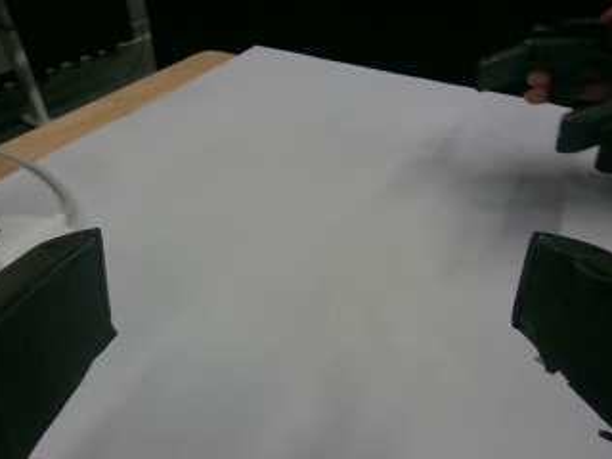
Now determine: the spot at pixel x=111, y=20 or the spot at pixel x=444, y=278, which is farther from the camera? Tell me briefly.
I'd go with the spot at pixel x=111, y=20.
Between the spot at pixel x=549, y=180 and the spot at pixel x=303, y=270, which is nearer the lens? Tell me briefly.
Looks like the spot at pixel x=303, y=270.
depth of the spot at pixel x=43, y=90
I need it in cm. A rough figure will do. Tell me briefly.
Roughly 197 centimetres.
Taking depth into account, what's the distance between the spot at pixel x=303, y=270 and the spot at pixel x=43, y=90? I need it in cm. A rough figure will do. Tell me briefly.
Roughly 225 centimetres.
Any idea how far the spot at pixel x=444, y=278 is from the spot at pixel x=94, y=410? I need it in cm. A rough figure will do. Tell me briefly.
Close to 23 centimetres.
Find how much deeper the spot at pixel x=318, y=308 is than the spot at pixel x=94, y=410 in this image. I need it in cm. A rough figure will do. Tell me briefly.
Around 6 centimetres, I think.
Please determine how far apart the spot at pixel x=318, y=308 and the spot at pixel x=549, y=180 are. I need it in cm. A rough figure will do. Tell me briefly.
They're about 27 centimetres apart.
